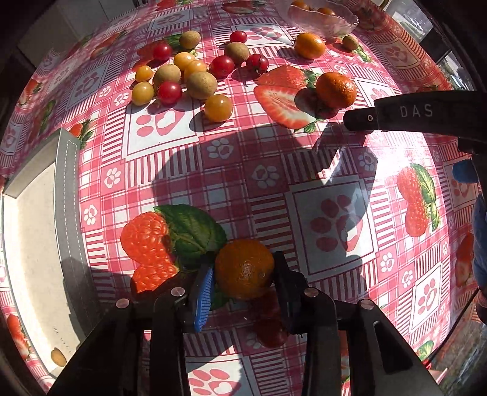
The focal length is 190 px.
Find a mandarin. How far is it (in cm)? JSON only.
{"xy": [244, 263], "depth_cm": 10.0}
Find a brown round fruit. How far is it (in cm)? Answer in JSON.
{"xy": [201, 84], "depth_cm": 12.5}
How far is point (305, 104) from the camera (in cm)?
14.7
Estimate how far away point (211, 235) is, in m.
0.130
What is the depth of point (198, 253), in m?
0.128
